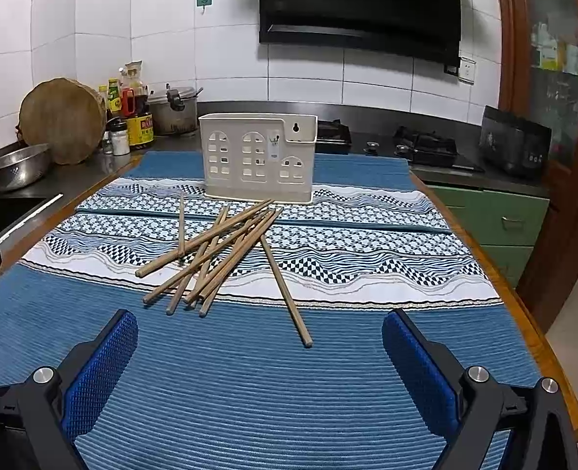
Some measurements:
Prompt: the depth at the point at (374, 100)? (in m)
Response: From where the picture was taken, the point at (374, 100) is about 1.224 metres away.

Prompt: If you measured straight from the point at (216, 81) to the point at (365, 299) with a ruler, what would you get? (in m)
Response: The distance from the point at (216, 81) to the point at (365, 299) is 1.219 metres.

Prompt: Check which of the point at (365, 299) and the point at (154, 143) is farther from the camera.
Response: Between the point at (154, 143) and the point at (365, 299), the one that lies farther from the camera is the point at (154, 143).

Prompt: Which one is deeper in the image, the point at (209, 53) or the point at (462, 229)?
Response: Measured from the camera, the farther of the point at (462, 229) and the point at (209, 53) is the point at (209, 53).

